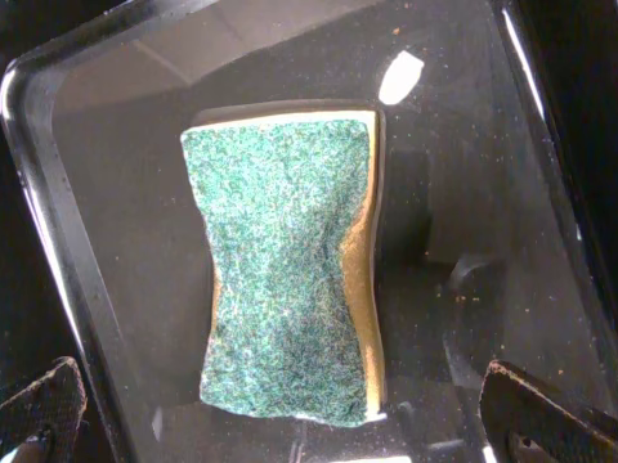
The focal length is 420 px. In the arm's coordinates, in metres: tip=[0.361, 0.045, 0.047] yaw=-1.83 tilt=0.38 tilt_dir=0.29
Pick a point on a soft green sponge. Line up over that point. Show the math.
Soft green sponge: pixel (283, 264)
Where the gripper would land: (298, 340)
Gap right in the image ≈ -0.004 m
Gap up in the image ≈ 0.023 m
Image right, in the arm's axes = (cos(yaw), sin(yaw)) = (cos(-1.83), sin(-1.83)) = (-0.256, -0.967)
Image up, in the arm's axes = (-sin(yaw), cos(yaw)) = (0.967, -0.256)
Move = gap right * image right + gap up * image up = -0.004 * (-0.256, -0.967) + 0.023 * (0.967, -0.256) = (0.023, -0.002) m
Target = tip + move = (0.361, 0.045) + (0.023, -0.002) = (0.384, 0.043) m
Distance to move = sqrt(0.023^2 + (-0.002)^2) = 0.023 m
Already lined up (within 0.02 m)? 0.023 >= 0.02, so no
